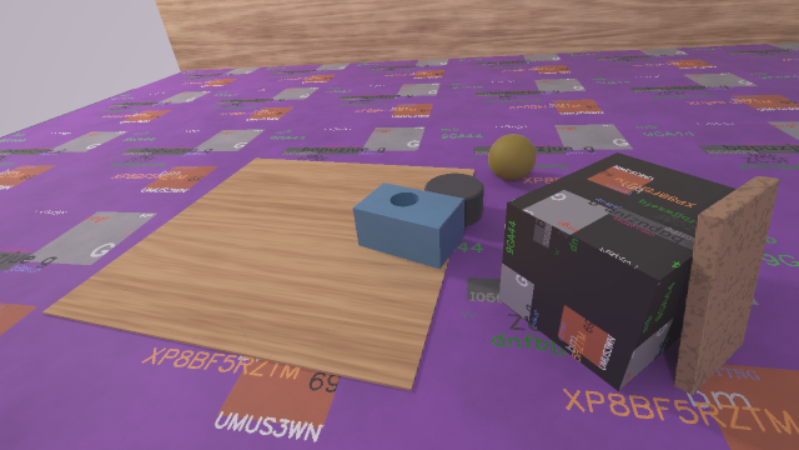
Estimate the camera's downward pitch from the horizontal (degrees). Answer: 33
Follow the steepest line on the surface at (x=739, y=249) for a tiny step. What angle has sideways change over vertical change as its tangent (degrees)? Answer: 10
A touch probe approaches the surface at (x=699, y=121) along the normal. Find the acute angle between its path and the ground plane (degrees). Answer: 90
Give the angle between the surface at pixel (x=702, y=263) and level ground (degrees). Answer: 90
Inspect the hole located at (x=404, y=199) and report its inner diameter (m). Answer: 0.022
